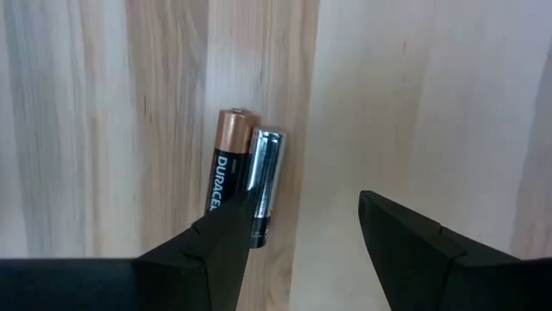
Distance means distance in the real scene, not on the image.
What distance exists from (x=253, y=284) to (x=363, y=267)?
0.163 feet

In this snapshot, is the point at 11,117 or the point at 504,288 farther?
the point at 11,117

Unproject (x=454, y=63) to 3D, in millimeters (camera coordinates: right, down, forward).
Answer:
(67, -36, 106)

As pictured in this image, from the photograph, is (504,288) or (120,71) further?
(120,71)

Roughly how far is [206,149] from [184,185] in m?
0.019

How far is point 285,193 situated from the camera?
4.63 inches

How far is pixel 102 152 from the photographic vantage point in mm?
118

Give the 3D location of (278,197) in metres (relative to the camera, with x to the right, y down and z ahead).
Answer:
(0.000, 0.017, 0.118)

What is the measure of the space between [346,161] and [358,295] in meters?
0.062

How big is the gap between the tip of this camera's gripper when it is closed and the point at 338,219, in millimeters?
19

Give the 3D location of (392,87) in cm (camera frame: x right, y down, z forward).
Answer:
(4.4, -2.7, 10.8)

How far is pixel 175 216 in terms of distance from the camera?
122 mm

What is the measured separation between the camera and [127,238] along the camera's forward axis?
125 millimetres

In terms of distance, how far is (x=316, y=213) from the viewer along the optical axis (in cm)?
11.9

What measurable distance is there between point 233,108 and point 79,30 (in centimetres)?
6.8

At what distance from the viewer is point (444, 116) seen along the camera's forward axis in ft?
0.358

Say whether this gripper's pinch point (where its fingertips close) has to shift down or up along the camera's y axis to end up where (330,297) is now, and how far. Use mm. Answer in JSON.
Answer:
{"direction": "down", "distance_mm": 44}

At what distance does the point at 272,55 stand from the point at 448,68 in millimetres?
68

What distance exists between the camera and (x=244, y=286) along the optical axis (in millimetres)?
126

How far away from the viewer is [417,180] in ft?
0.375

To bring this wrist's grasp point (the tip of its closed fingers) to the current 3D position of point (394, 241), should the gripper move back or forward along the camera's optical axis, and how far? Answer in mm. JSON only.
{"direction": "back", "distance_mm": 30}

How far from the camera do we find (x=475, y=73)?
10.6 cm

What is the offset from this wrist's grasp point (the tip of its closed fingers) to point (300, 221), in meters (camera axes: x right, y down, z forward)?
(-0.001, 0.008, 0.010)
